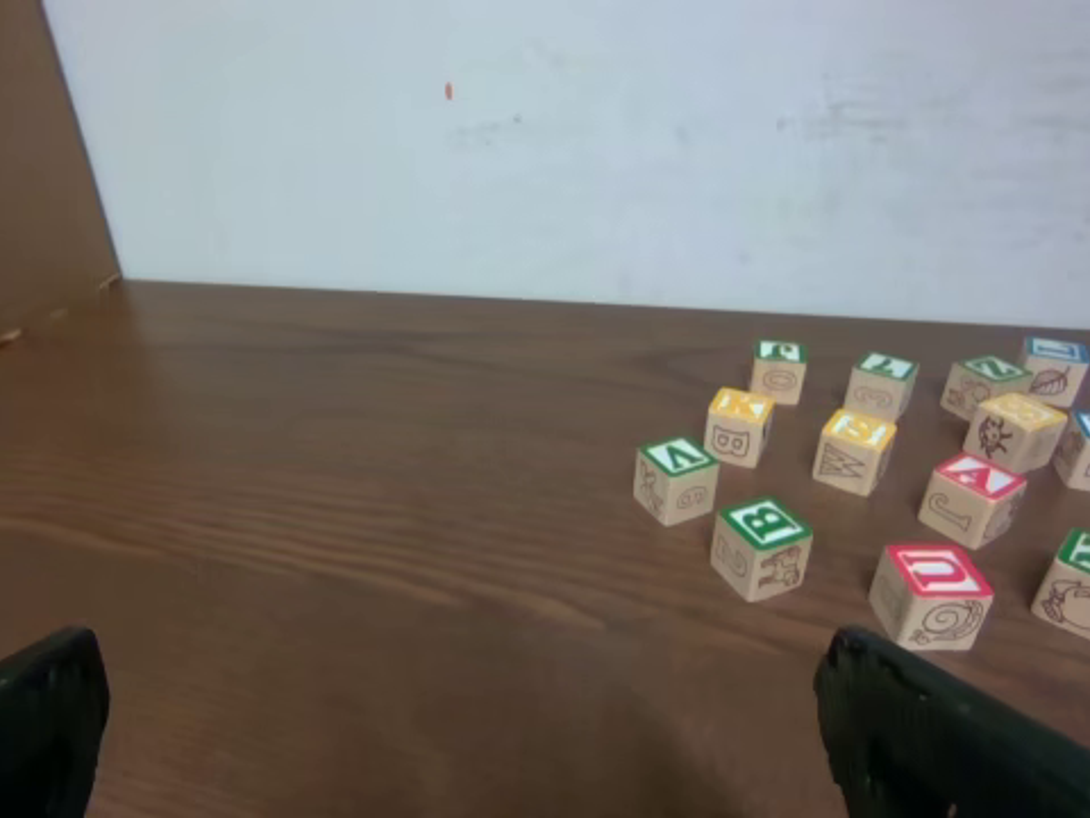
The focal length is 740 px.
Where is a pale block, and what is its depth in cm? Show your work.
Location: (759, 532)
Edge pixels: (711, 564), (811, 533)
Span in the image = √((811 − 711)² + (564 − 533)²) = 105 px
Physical span ≈ 4.5 cm
Depth = focal length × physical span / span in the image = 740 × 4.5 / 105 = 31.7 cm
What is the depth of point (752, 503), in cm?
33.5
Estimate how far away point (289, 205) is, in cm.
65.2
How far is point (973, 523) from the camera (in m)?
0.338
